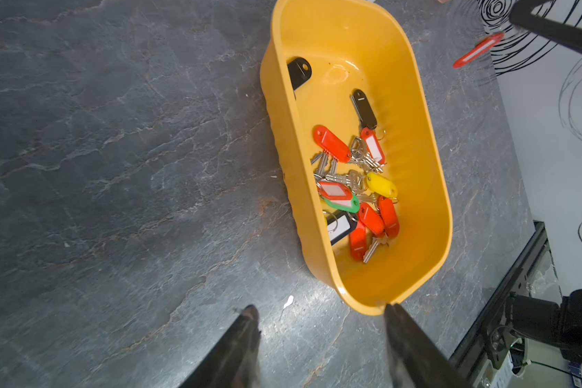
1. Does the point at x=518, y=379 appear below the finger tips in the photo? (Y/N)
Y
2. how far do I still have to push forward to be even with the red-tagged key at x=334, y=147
~0.170 m
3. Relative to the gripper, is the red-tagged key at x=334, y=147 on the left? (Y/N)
N
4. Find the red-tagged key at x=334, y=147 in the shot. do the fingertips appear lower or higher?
lower
